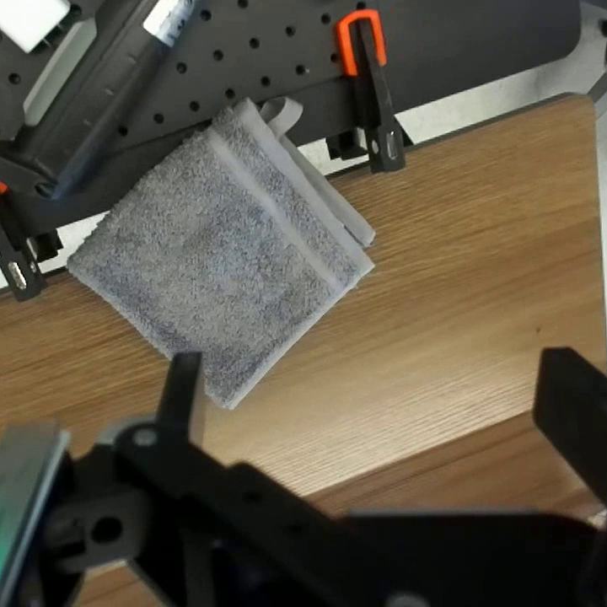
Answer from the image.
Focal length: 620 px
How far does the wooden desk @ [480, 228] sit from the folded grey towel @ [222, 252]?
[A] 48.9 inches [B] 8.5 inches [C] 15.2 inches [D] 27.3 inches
B
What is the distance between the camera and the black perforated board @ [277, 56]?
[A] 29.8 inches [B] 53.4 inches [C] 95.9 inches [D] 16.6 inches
D
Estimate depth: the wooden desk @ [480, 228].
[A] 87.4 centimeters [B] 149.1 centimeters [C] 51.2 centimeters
C
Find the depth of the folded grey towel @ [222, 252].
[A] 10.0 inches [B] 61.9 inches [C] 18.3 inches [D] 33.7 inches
C
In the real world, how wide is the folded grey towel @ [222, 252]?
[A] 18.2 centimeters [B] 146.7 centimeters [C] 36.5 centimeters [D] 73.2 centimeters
A
